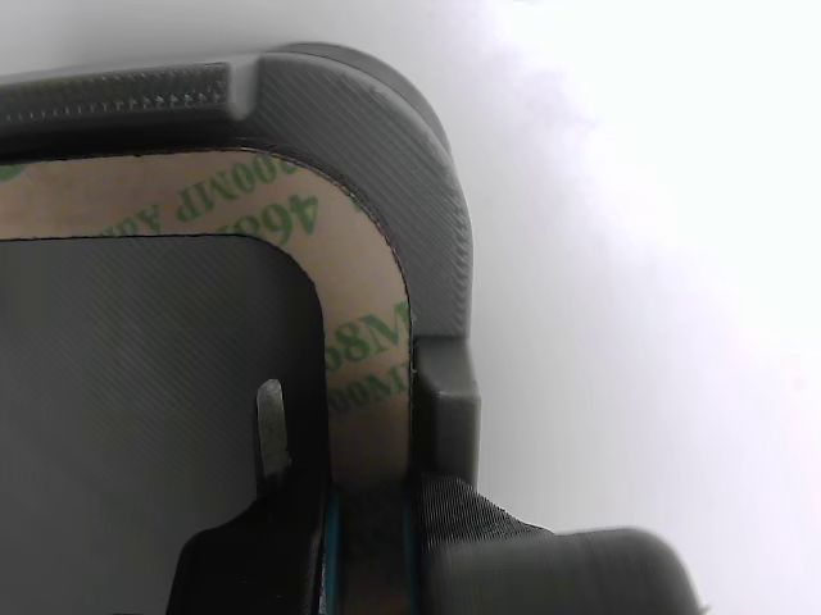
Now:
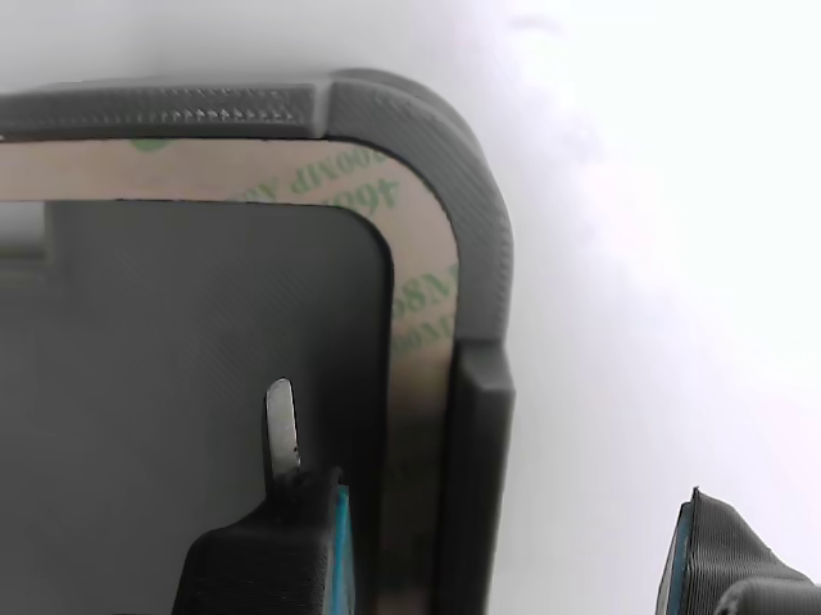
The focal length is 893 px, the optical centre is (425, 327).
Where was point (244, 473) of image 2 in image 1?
[193, 491]
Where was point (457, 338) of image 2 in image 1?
[414, 335]
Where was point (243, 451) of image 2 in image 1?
[190, 468]
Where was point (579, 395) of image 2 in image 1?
[558, 380]
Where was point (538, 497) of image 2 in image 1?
[519, 491]
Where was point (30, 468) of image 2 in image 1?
out of view
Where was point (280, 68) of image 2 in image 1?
[215, 47]
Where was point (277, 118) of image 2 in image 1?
[191, 104]
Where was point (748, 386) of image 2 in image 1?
[741, 362]
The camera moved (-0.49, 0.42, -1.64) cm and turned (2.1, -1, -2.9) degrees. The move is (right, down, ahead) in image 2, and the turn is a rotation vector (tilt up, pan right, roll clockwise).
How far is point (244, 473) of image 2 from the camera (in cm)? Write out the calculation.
Match in image 1: (193, 491)
Lens distortion: too large to triangulate
Estimated depth ≈ 16.4 cm
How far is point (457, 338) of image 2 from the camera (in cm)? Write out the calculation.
Match in image 1: (414, 335)
Lens distortion: small
With the camera's turn undone = (414, 335) rotated by (-2.1, 1, 2.9) degrees = (428, 368)
Shift in y = 368 - 338 = 30 px
Pixels from centre = 368 - 327 = 41 px
Depth = (focal length × move down - pixels from centre × move ahead) / shift = (893 × 0.42 - 41 × (-1.64)) / 30 = (375.06 - (-67.24)) / 30 = 442.3 / 30 = 14.7 cm
